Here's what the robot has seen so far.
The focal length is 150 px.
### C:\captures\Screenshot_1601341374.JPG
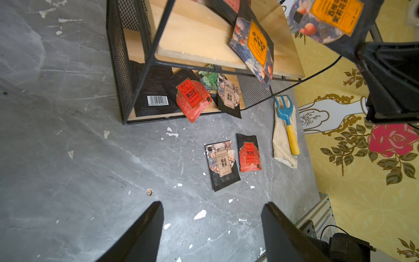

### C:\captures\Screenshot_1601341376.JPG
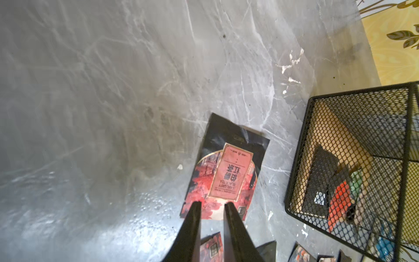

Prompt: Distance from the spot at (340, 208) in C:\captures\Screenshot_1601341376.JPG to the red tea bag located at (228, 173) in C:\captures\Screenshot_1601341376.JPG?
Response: 23 cm

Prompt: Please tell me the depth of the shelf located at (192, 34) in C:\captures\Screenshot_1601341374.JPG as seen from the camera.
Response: 13 cm

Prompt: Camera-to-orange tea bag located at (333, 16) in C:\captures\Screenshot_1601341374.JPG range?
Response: 13 cm

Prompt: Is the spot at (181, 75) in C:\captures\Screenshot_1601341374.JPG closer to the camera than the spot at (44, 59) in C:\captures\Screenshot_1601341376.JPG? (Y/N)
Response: N

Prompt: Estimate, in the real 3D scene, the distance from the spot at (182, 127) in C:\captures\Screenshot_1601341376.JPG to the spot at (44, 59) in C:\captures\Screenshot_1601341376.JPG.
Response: 9 cm

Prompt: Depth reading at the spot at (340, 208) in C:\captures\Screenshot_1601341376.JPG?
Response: 24 cm

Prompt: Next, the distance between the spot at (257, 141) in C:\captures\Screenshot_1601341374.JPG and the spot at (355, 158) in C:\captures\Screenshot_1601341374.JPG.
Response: 46 cm

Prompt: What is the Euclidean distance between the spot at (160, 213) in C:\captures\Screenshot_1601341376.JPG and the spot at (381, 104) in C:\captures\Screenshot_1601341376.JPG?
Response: 28 cm

